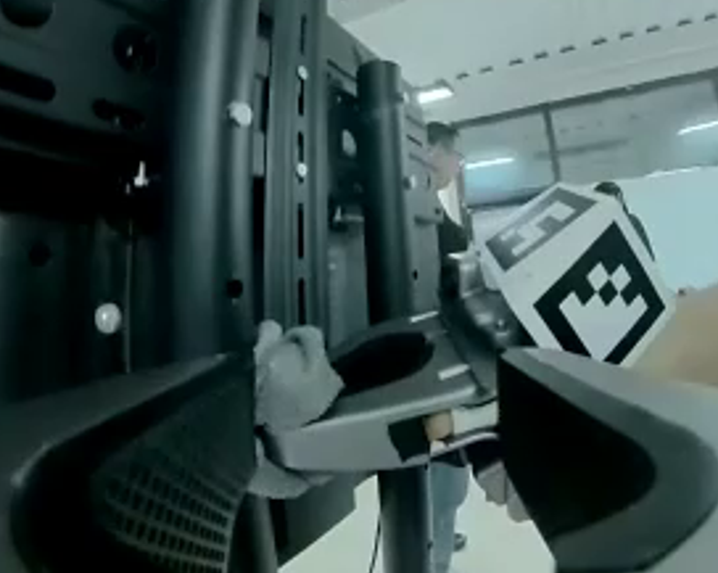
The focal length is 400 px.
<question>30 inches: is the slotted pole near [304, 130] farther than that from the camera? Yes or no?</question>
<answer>no</answer>
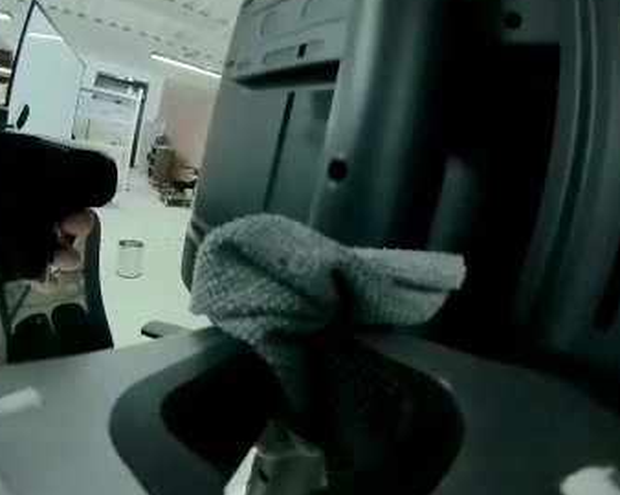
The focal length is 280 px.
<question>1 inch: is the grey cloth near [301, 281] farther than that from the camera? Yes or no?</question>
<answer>yes</answer>
